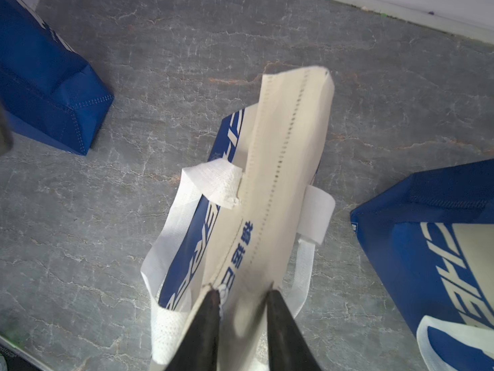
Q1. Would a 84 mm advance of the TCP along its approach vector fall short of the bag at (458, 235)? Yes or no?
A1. No

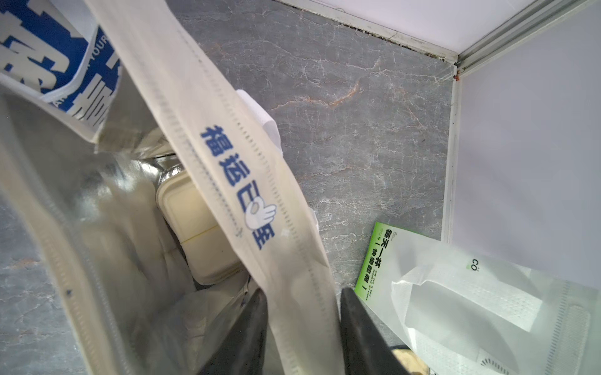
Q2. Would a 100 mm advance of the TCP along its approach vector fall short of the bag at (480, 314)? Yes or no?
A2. No

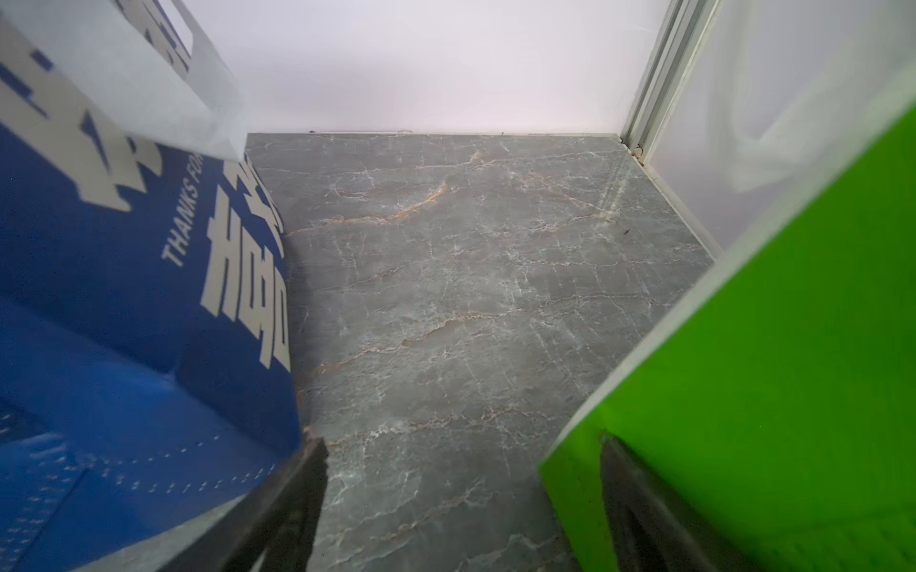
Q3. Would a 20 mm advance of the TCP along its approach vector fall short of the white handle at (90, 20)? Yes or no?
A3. Yes

